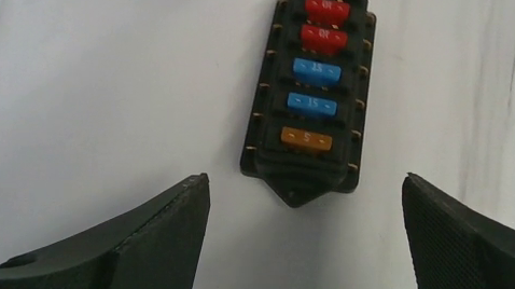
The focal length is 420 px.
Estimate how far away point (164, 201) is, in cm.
11.6
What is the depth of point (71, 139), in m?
0.19
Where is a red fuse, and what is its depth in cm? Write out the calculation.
Pixel: (318, 39)
Edge pixels: (301, 36), (345, 45)
Span in the image = sqrt((345 - 301)^2 + (45 - 36)^2) = 45 px
Actual span: about 1.9 cm
Depth = focal length * actual span / span in the image = 420 * 1.9 / 45 = 17.7 cm
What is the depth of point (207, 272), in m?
0.17
